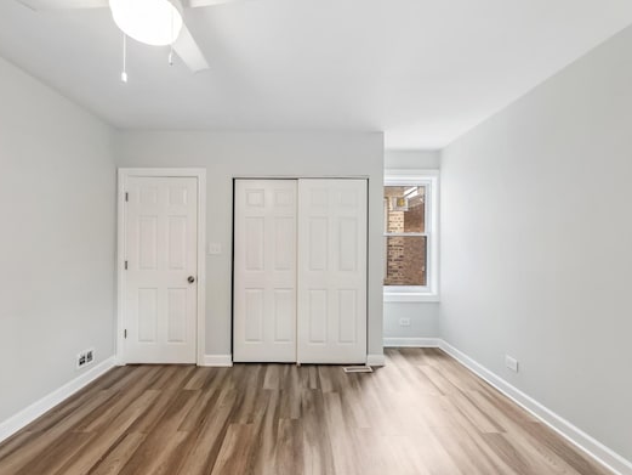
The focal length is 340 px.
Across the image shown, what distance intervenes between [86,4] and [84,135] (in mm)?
1990

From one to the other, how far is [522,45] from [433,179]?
2.42 m

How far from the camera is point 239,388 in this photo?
2997 millimetres

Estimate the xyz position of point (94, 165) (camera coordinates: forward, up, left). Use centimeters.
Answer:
(314, 68, 212)

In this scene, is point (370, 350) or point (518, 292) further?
point (370, 350)

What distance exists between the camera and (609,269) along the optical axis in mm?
2060

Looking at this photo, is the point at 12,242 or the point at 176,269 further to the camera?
the point at 176,269

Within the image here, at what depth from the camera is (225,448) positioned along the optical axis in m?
2.10

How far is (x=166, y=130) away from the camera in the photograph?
3.57 m

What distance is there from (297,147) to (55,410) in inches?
124

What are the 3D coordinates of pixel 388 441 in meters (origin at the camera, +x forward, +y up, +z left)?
(2.23, -1.34, -0.47)

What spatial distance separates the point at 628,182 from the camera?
76.8 inches

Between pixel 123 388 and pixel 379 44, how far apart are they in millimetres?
3381

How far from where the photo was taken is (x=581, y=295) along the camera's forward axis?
2.25 metres

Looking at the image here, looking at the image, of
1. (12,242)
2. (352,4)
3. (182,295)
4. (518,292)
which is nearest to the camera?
(352,4)

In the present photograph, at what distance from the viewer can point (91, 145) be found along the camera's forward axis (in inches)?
122

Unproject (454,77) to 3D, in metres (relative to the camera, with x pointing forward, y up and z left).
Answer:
(2.47, 1.15, -0.99)

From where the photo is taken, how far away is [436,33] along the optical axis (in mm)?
1939

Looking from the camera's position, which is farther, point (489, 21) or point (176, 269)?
point (176, 269)

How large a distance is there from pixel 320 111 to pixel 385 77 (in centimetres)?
76

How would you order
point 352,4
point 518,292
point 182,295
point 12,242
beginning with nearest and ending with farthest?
point 352,4 → point 12,242 → point 518,292 → point 182,295

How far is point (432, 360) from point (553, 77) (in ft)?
9.52

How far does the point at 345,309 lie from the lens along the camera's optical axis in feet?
12.0
